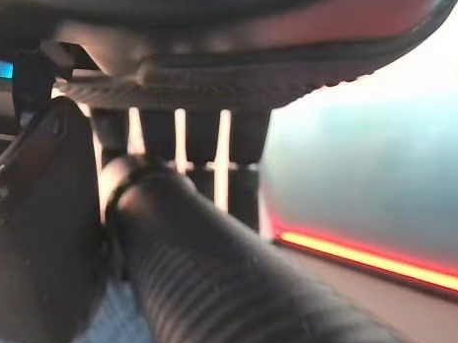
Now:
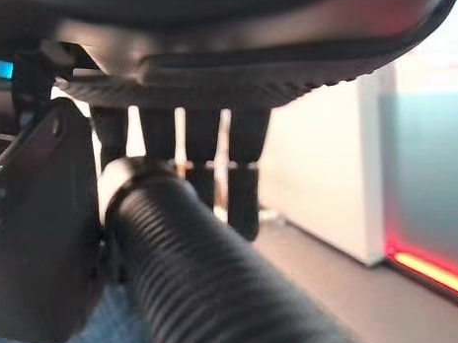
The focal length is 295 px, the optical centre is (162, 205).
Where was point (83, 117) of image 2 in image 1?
on the gripper
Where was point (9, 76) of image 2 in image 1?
on the gripper
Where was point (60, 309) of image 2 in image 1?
on the gripper
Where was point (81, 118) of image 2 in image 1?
on the gripper
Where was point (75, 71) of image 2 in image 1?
on the gripper
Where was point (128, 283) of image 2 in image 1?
on the gripper
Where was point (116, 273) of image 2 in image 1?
on the gripper
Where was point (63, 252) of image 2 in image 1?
on the gripper
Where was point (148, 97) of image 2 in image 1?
on the gripper
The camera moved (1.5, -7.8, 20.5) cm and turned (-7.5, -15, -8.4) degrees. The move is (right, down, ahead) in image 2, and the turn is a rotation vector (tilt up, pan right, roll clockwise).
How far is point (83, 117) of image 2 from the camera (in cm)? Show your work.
Match in image 1: it moves with the camera, so can't triangulate
Depth ≈ 7.0 cm
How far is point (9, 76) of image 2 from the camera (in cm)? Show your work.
Match in image 1: it moves with the camera, so can't triangulate
Depth ≈ 5.6 cm
